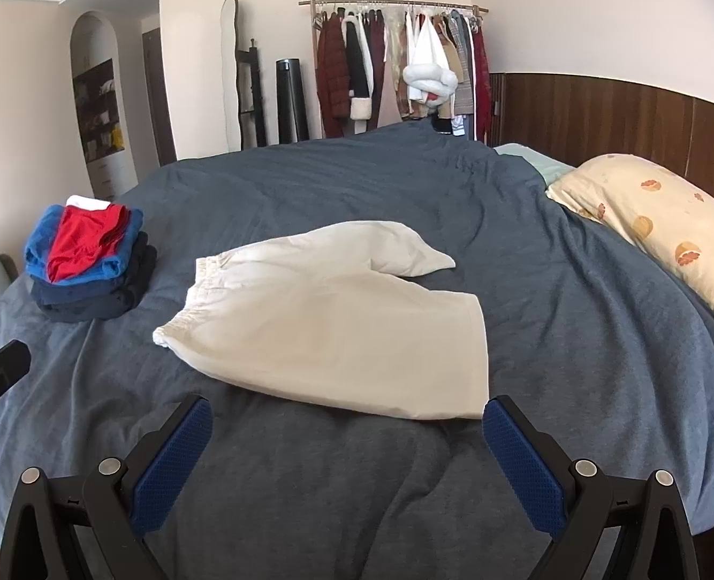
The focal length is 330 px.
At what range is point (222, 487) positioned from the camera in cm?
21.7

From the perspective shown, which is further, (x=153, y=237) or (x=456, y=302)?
(x=153, y=237)

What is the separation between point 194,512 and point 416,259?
0.46 metres

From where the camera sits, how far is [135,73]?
2.40 metres

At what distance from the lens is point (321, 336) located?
367 mm

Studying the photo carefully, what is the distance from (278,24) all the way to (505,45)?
131.8 centimetres

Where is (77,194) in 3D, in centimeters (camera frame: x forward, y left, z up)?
(192.5, 230.3, 81.6)

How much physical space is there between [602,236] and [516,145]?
2.848 ft

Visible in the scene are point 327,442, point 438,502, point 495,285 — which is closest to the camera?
point 438,502

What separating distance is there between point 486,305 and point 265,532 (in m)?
0.37

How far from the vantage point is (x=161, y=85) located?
2673 millimetres

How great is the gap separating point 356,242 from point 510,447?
1.646 feet

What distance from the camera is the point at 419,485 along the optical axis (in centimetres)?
22.3

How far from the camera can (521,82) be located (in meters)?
1.25

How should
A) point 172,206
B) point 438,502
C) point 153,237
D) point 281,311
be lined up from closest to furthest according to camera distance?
point 438,502
point 281,311
point 153,237
point 172,206

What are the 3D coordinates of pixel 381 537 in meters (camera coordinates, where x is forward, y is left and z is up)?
(0.192, -0.019, -0.181)

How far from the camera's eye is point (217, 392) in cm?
31.0

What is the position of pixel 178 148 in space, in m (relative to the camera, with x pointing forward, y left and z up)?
(1.928, 1.245, 1.007)

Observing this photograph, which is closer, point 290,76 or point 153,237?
point 153,237

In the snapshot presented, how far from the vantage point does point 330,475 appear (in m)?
0.23

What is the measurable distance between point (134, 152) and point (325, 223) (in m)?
3.38

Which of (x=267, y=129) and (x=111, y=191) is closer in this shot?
(x=267, y=129)

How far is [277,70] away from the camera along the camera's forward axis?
1.60 metres
